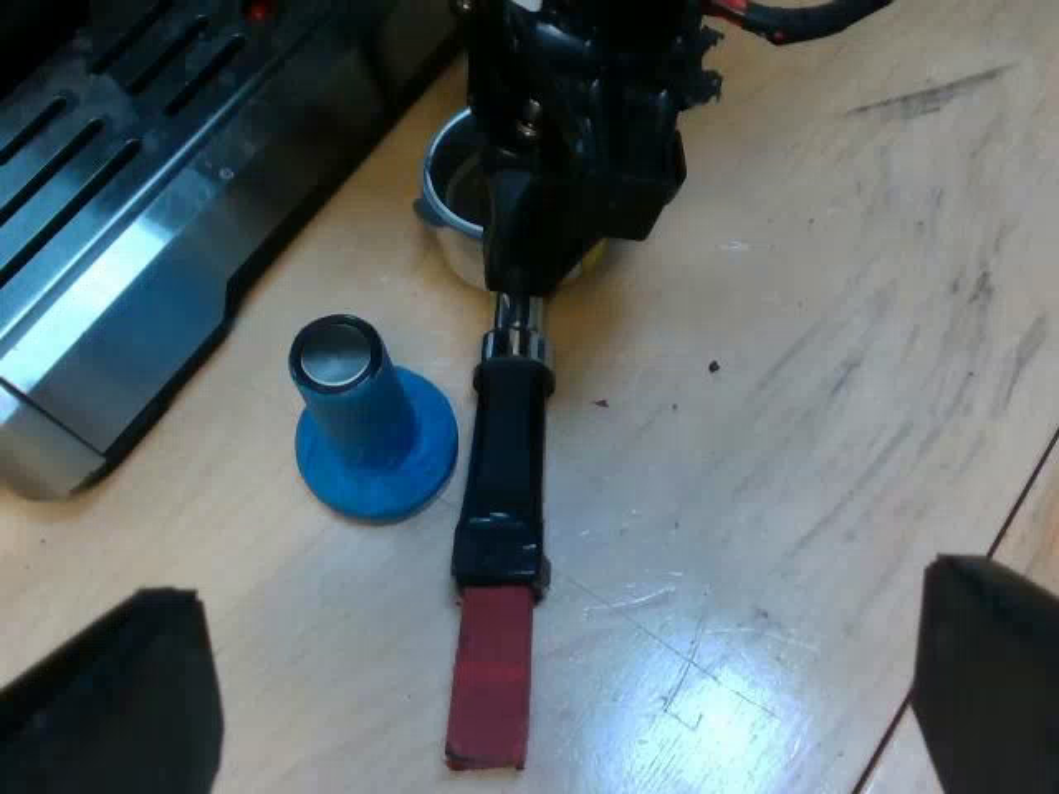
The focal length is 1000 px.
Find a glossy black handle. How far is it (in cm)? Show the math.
Pixel: (498, 550)
Edge pixels: (498, 585), (522, 358)
Apparent span = √((522 − 498)² + (585 − 358)²) = 228 px
Actual span ≈ 7.0 cm
Depth = focal length × actual span / apparent span = 1000 × 7.0 / 228 = 30.7 cm
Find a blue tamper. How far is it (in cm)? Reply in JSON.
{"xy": [376, 425], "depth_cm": 27.6}
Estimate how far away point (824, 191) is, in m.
0.357
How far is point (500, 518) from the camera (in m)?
0.285
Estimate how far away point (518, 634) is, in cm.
27.4
